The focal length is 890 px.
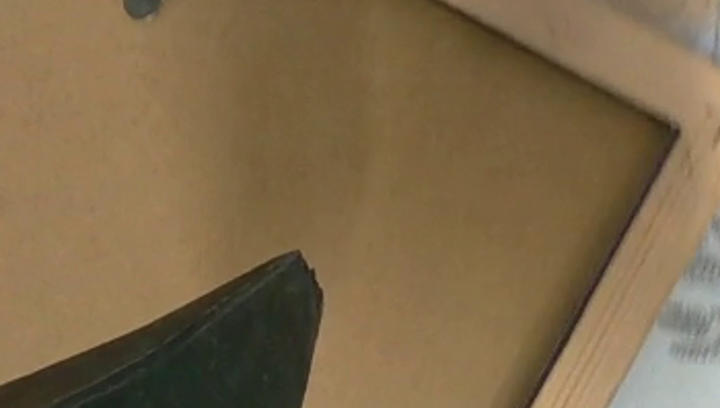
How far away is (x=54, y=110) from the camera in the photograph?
20.8 centimetres

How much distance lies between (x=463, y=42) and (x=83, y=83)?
0.266 ft

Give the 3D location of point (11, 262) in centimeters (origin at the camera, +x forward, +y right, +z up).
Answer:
(21.7, -7.3, -1.2)

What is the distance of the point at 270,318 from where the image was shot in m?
0.13

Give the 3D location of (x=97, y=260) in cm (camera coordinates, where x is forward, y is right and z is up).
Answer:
(21.4, -5.5, -1.2)

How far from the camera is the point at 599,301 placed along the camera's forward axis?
18.4 cm

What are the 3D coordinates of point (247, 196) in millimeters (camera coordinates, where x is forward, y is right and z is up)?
(204, -23, 2)

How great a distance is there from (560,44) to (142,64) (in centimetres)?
8.9

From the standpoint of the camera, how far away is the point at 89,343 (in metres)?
0.22

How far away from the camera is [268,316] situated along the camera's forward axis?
134 mm

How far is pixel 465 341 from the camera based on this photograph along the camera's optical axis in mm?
202

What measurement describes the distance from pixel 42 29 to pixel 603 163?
0.401ft

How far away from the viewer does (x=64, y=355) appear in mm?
219

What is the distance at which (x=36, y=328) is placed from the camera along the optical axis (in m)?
0.22

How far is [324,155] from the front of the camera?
200mm

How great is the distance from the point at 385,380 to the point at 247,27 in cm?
8.3

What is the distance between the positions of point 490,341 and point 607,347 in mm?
28

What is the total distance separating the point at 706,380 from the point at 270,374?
0.12 metres
